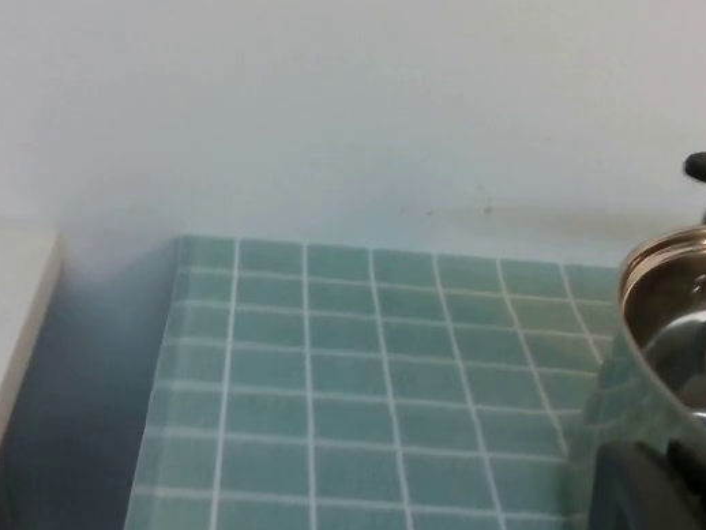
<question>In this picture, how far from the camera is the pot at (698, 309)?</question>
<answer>Estimated at 0.477 m.</answer>
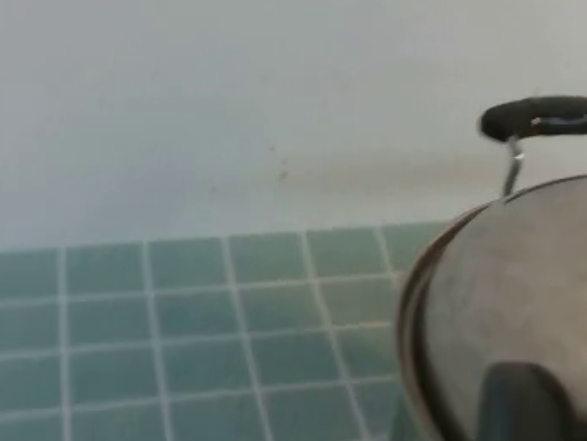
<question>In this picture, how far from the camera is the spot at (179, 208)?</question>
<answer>Estimated at 0.638 m.</answer>
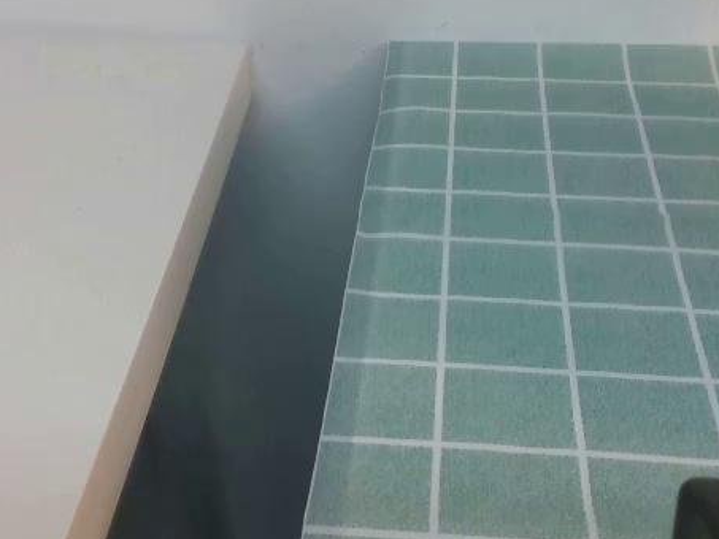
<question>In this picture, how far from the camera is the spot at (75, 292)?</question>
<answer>Estimated at 0.415 m.</answer>
